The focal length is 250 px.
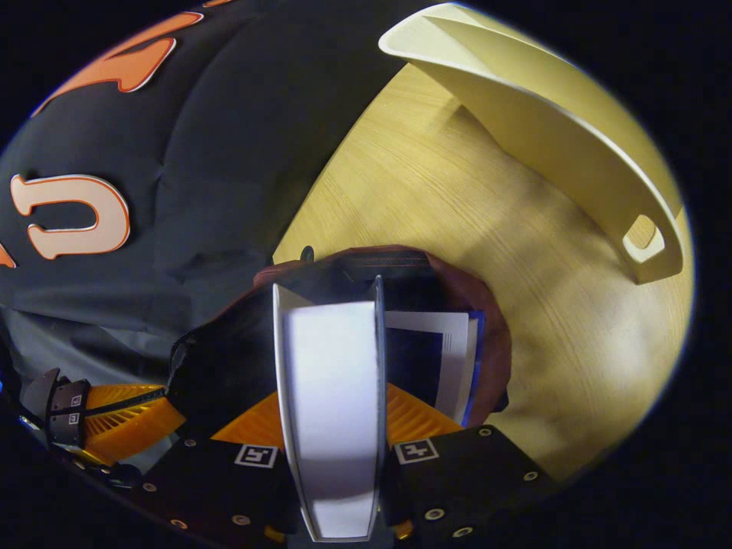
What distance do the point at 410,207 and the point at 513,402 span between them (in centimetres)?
31.4

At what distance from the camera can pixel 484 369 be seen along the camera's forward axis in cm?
19.8

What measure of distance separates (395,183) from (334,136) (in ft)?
0.646

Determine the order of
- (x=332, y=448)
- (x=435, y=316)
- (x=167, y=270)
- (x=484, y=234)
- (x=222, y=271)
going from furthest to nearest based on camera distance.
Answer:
1. (x=222, y=271)
2. (x=167, y=270)
3. (x=484, y=234)
4. (x=435, y=316)
5. (x=332, y=448)

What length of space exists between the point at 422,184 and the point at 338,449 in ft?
1.100

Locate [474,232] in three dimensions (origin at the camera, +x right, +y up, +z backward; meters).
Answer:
(0.128, 0.054, -0.261)

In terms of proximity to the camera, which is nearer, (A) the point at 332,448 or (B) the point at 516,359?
(A) the point at 332,448

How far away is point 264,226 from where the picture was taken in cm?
53.0

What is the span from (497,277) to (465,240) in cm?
6.2

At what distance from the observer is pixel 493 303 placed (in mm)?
228

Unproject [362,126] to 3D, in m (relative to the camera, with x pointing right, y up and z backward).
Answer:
(0.007, 0.331, -0.399)

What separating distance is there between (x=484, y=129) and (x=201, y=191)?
46.4 centimetres

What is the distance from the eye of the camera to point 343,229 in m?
0.438

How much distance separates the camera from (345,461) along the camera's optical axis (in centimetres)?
6.8

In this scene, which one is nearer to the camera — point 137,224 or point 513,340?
point 513,340

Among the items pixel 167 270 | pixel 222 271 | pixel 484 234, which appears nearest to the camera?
pixel 484 234

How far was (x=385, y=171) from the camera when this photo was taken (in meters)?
0.363

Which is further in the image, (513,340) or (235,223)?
(235,223)

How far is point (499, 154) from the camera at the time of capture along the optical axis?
22.6 centimetres

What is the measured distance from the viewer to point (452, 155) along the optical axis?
274 mm

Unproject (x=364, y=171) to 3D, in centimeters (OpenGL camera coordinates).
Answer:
(0.3, 20.7, -39.8)

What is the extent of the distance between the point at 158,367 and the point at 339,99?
86.6 centimetres

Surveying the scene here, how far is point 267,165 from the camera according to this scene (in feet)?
1.246
